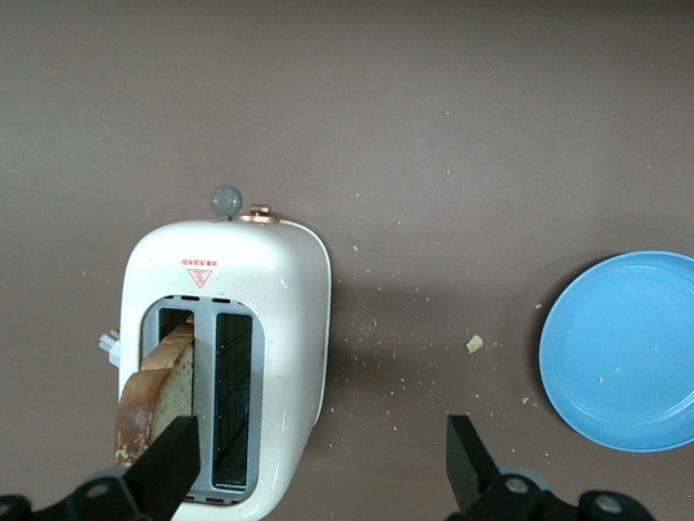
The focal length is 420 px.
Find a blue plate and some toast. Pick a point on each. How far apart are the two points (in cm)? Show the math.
Blue plate: at (624, 347), depth ≈ 42.1 cm
Toast: at (153, 384), depth ≈ 24.5 cm
Offset in the image plane ≈ 39.2 cm
Depth offset = 42.1 − 24.5 = 17.6 cm
Straight-line distance = √(offset in the image plane² + depth offset²) = √(39.2² + 17.6²) = 43.0 cm
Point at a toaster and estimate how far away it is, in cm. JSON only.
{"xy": [283, 294], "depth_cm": 28.3}
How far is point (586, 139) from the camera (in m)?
0.411
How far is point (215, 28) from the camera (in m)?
0.428
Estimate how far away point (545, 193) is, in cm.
41.9
